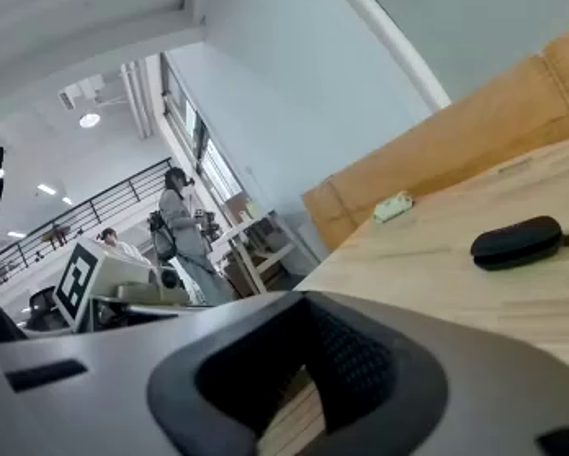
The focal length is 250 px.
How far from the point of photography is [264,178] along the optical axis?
2.31 meters

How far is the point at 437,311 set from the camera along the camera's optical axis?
15.73 inches

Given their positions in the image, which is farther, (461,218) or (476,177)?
(476,177)

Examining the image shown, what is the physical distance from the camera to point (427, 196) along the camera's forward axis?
0.88 meters

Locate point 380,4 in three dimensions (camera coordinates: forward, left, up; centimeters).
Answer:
(73.4, -41.6, 95.7)

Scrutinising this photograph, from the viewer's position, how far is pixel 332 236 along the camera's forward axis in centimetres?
174.5

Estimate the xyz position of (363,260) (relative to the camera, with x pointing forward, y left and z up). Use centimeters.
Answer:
(79.6, -25.7, -11.3)

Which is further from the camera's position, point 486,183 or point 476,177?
point 476,177

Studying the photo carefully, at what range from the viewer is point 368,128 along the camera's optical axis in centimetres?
106.2

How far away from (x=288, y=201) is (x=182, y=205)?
894 mm

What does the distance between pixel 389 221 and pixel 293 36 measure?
3.485ft

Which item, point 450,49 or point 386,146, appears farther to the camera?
point 386,146

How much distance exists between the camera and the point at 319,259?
1.93 meters

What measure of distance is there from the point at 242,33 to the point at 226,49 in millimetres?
316

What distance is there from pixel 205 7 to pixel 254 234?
2.23m

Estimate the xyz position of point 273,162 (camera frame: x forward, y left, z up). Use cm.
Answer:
(200.1, 9.4, 54.3)

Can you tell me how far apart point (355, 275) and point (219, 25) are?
1.96 metres

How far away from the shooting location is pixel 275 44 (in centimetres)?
117.6

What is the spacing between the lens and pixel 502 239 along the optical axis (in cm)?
34.1

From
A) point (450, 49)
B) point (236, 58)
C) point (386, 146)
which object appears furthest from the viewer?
point (236, 58)

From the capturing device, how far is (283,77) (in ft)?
4.27

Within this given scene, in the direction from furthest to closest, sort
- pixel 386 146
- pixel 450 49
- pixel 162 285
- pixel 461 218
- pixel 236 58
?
pixel 236 58 → pixel 386 146 → pixel 450 49 → pixel 461 218 → pixel 162 285

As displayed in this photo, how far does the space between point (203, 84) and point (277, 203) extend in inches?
59.40
